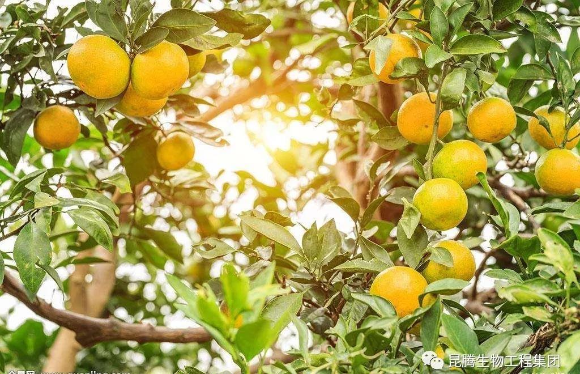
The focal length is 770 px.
> Is distance camera to the ripe orange at (98, 66) smaller than 0.59 m?
No
> Estimate the distance between the camera and the fruit stem at (435, 128). Give it in meters. Just the number.
0.898
> Given 2 m, is the green leaf at (32, 255) nearer the camera than that?
Yes
> What depth would a depth sensor at the camera report for the point at (67, 17) in meters? Just the number.
1.070
